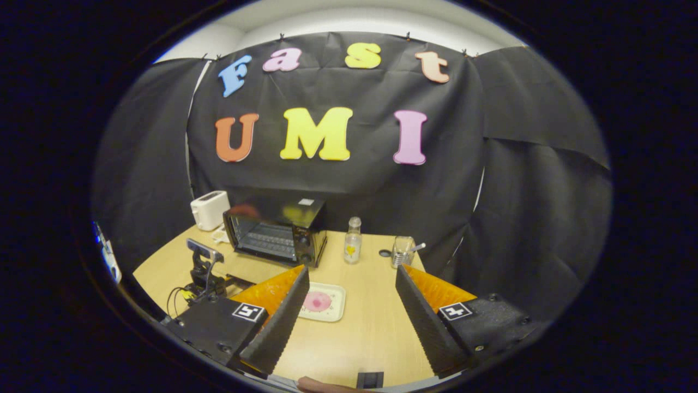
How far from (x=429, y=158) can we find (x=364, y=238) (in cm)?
55.4

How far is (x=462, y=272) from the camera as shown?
856 mm

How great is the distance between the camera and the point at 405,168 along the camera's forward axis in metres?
0.801

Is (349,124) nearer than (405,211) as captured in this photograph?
Yes

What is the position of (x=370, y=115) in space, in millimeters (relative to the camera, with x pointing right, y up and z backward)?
(93, 448, -724)

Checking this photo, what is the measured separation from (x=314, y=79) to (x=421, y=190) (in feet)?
2.777

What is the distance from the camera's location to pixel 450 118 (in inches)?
27.34

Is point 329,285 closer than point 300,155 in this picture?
Yes

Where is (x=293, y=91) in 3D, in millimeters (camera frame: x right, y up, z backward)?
(-286, 620, -679)

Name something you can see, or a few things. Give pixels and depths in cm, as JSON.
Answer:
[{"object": "table", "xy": [371, 327], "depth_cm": 33.9}]

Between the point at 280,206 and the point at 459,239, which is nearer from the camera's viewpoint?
the point at 280,206

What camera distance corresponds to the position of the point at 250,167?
0.803 meters

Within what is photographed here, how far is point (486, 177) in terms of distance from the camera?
728 mm

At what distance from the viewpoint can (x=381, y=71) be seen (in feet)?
2.087

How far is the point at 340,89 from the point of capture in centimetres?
68.2

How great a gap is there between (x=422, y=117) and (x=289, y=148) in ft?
2.202

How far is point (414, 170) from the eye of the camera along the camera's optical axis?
80.3cm

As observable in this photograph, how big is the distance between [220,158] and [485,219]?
1.519m
